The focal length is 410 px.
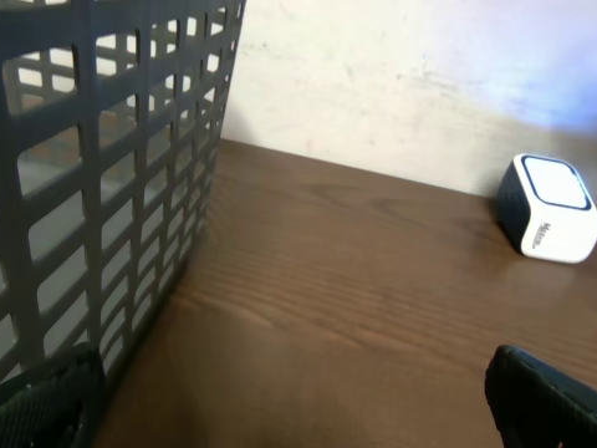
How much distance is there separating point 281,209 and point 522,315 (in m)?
0.274

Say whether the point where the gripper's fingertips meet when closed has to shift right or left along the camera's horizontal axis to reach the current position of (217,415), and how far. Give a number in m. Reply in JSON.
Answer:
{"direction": "left", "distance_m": 0.050}

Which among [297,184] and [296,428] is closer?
[296,428]

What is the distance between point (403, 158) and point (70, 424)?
22.59 inches

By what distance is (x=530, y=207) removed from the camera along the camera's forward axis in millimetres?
460

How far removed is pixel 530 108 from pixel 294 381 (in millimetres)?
480

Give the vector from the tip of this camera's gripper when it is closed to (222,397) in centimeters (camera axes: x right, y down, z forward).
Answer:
(-4.8, 8.1, 17.0)

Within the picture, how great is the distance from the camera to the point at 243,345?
11.99 inches

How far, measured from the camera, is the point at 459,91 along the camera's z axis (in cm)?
54.2

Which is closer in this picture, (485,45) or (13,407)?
(13,407)

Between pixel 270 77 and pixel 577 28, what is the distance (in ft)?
1.267

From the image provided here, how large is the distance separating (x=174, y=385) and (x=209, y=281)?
105mm

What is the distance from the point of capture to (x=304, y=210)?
485mm

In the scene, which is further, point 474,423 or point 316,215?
point 316,215

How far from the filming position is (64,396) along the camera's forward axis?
3.19 inches

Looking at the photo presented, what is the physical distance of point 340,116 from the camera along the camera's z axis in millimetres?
587

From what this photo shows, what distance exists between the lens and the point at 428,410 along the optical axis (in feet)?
0.938

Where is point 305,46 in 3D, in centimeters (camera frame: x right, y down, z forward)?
(0.9, -24.0, 54.6)

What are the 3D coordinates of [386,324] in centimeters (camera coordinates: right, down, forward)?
(7.6, 8.7, 35.1)

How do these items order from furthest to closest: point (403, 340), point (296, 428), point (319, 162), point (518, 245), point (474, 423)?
point (319, 162) → point (518, 245) → point (403, 340) → point (474, 423) → point (296, 428)

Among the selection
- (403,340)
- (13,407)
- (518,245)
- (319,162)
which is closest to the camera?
(13,407)

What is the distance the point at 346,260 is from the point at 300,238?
0.055 m

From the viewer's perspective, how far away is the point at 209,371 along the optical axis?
28.1 centimetres

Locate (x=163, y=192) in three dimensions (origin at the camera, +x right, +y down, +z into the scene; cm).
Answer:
(-6.7, -1.6, 20.0)

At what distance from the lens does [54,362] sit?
0.080 metres

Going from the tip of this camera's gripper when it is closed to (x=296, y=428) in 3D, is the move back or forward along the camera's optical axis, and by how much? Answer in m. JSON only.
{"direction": "forward", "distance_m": 0.163}

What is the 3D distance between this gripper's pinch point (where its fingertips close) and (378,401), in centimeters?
21.9
